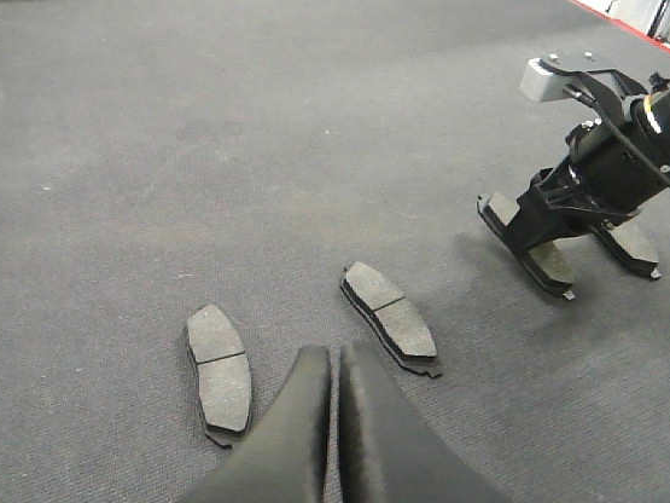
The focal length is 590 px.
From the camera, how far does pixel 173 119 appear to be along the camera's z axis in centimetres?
62.3

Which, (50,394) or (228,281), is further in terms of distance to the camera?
(228,281)

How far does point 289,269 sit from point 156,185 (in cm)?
15.7

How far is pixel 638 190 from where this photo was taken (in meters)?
0.397

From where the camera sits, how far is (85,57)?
0.703 m

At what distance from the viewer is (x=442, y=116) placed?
0.688m

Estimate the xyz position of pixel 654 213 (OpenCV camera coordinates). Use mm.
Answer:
(315, -38, 591)

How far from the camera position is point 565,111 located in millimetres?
727

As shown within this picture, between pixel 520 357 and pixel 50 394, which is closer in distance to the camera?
pixel 50 394

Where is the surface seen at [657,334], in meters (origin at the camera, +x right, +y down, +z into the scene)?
(0.252, 0.065, 0.472)

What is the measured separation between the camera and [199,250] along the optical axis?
484mm

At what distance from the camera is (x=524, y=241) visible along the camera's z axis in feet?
1.547

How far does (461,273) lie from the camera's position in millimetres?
498

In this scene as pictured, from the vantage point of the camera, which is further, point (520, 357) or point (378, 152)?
point (378, 152)

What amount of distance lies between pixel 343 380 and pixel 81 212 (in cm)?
45.4

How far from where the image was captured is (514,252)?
1.605ft

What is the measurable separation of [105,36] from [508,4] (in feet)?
2.117

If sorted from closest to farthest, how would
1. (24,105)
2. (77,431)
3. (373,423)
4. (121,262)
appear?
(373,423) < (77,431) < (121,262) < (24,105)

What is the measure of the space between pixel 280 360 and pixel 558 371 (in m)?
0.200

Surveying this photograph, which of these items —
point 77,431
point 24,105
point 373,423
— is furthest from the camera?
point 24,105

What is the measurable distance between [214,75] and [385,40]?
0.266 meters

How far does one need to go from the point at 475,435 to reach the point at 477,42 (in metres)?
0.643

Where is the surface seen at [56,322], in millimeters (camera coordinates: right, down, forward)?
(-193, 49, 419)
